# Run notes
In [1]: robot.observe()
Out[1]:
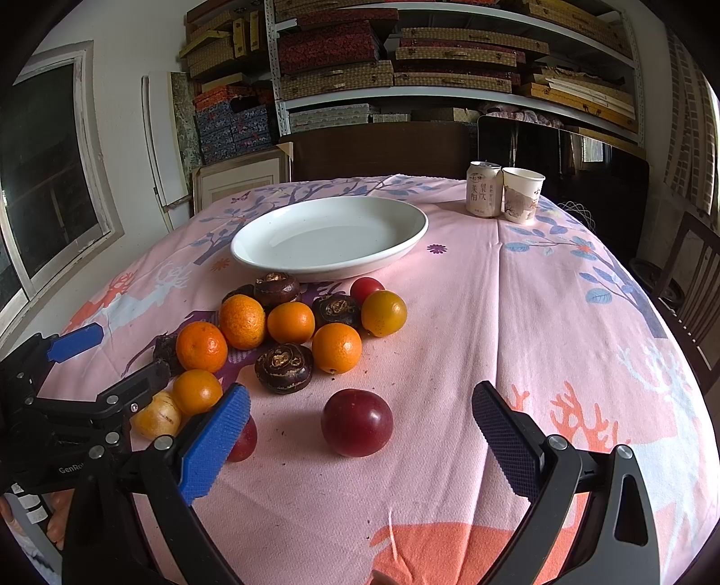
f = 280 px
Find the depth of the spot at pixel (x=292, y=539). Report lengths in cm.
10.4 centimeters

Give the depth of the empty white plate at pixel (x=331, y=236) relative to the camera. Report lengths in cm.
38.5 centimeters

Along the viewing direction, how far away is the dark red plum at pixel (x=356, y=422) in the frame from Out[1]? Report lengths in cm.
13.4 centimeters

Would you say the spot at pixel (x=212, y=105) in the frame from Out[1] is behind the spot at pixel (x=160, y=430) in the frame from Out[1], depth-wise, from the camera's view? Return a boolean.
true

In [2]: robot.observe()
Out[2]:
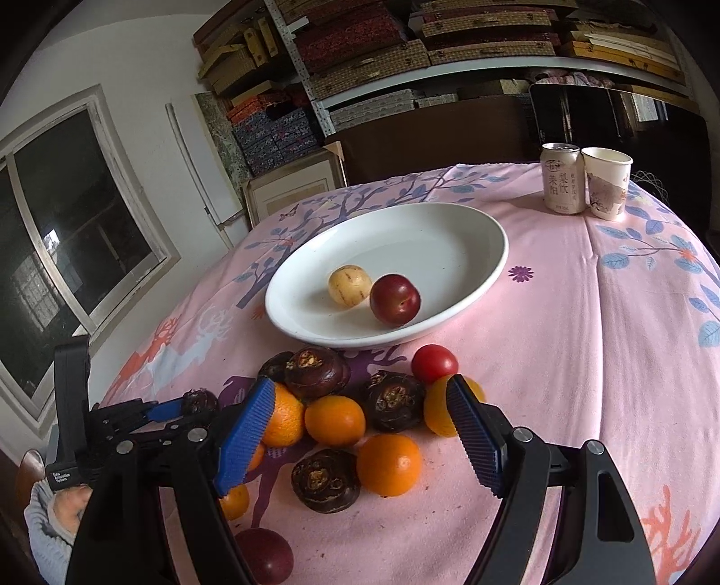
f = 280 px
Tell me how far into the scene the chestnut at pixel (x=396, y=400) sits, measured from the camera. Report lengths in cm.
16.5 centimeters

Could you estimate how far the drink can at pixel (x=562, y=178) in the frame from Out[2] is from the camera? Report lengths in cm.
25.3 centimeters

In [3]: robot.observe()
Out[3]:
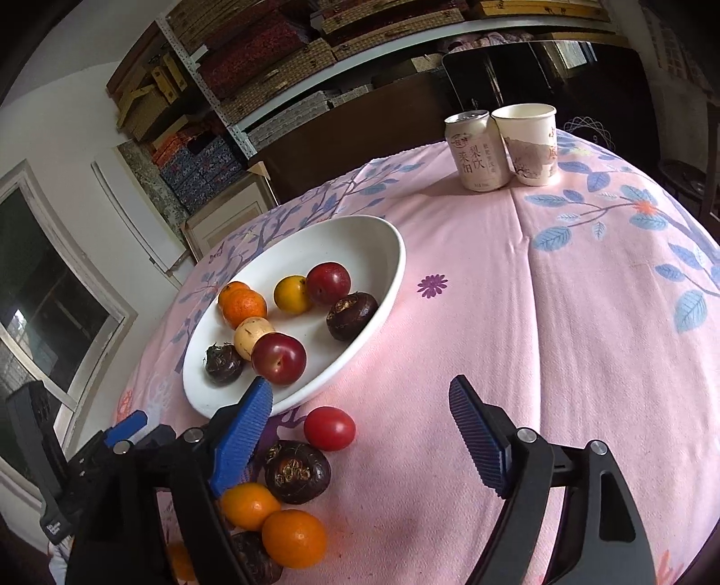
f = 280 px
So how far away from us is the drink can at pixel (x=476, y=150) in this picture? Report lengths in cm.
24.5 centimeters

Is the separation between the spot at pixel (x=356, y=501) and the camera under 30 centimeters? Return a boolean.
true

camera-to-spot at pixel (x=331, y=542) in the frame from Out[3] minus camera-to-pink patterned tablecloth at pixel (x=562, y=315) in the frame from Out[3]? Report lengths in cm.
-2.7 centimeters

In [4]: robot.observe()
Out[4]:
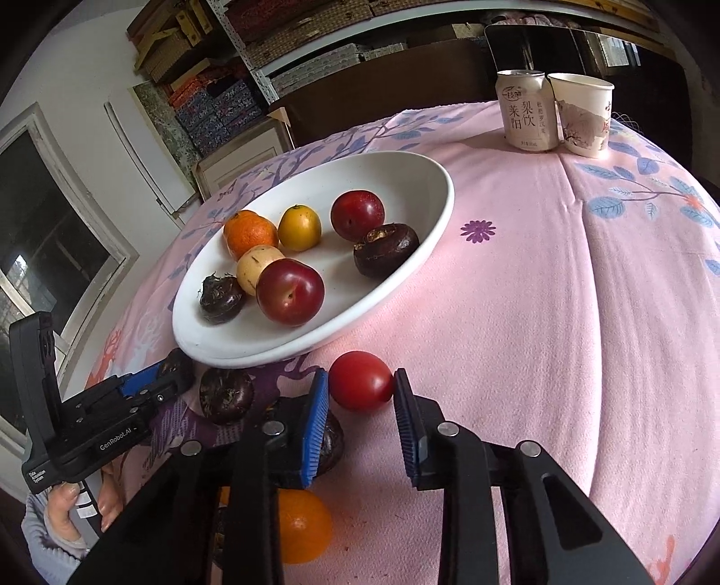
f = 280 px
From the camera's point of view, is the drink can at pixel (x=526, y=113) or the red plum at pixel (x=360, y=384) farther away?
the drink can

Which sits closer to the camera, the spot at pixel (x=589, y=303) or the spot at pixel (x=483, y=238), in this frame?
the spot at pixel (x=589, y=303)

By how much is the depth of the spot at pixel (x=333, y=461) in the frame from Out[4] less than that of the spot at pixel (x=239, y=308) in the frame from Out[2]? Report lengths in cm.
25.9 centimeters

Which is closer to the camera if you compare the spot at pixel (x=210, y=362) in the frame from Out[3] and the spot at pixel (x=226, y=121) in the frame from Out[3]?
the spot at pixel (x=210, y=362) in the frame from Out[3]

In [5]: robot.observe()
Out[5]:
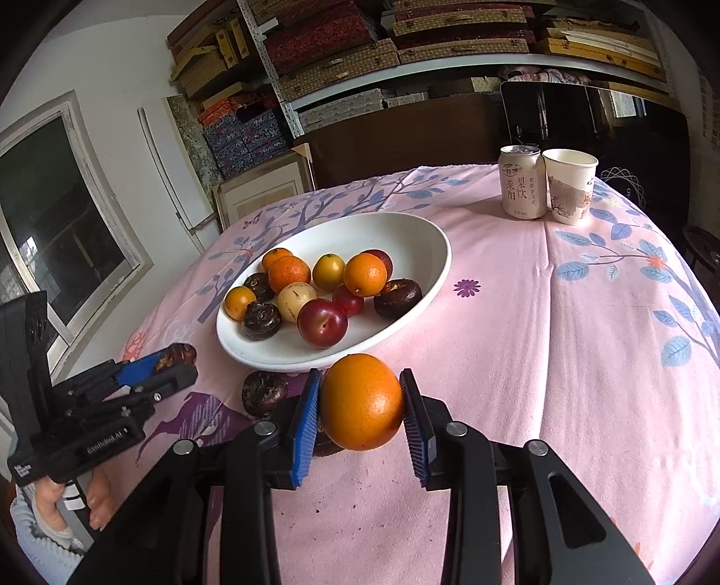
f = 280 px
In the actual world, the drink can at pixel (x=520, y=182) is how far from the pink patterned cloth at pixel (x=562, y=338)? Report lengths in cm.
20.7 centimeters

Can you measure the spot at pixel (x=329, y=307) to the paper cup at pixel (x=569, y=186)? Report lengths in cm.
29.8 centimeters

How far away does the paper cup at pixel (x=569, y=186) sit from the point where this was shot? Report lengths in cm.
23.0 centimeters

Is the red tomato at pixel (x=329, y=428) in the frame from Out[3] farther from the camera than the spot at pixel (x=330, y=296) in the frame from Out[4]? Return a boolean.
false

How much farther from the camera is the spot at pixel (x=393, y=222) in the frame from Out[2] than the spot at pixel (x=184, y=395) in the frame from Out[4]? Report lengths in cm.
17.9 centimeters

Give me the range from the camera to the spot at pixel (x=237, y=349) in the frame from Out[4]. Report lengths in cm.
17.6 centimeters

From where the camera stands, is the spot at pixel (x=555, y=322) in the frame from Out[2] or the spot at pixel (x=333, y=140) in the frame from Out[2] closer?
the spot at pixel (x=555, y=322) in the frame from Out[2]

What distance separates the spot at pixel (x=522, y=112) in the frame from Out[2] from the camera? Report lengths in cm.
73.7 centimeters

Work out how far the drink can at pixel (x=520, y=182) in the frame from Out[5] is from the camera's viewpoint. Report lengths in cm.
27.2 centimeters

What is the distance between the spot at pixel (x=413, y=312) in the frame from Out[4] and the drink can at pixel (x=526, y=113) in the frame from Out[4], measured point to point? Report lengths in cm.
24.0 centimeters

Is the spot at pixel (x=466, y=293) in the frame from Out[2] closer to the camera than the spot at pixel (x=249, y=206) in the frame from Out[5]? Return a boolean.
true

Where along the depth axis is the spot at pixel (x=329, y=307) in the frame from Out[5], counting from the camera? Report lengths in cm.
21.7 centimeters

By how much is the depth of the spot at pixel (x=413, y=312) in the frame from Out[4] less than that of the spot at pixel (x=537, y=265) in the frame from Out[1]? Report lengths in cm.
12.7 centimeters

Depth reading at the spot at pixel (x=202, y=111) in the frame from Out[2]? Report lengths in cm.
108.9 centimeters

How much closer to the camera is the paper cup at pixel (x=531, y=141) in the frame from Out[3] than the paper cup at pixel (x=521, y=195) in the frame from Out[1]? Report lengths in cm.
15.5 centimeters

